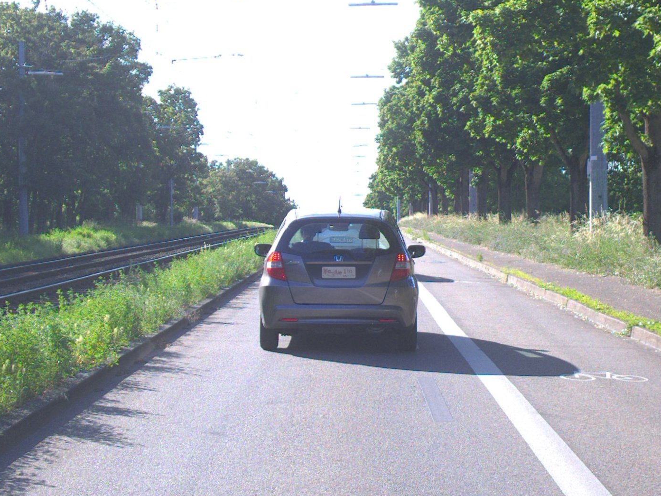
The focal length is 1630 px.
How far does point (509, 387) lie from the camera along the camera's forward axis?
13.9 meters

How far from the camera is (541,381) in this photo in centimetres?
1443

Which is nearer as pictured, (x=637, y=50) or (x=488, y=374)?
(x=488, y=374)

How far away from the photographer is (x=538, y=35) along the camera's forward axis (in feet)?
99.6

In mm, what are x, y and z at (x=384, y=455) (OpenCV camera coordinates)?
(339, 1292, 10196)

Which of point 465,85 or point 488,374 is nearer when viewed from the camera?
point 488,374

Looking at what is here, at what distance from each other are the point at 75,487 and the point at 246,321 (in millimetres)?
12469

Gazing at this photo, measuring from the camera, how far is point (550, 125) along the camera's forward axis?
4926 cm

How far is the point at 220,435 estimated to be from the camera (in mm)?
10945

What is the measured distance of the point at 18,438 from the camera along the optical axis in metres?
10.0

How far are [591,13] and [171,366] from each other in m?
16.9

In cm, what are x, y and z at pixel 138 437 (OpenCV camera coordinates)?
(-128, 125, 1083)

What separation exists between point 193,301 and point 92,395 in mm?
7715

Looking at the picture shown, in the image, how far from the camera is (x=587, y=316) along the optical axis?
23.6m

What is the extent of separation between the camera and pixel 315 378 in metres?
14.4

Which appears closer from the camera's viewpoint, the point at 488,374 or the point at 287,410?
the point at 287,410

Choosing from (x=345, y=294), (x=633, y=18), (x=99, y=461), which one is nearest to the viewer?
(x=99, y=461)

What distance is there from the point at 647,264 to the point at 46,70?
5105cm

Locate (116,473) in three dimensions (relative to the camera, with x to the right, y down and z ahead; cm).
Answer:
(-122, 128, 935)

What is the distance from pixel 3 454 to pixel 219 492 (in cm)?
153

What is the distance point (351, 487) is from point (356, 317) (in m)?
7.07

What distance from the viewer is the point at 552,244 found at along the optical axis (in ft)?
143

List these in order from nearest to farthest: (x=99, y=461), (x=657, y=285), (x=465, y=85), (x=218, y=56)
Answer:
(x=99, y=461)
(x=657, y=285)
(x=218, y=56)
(x=465, y=85)
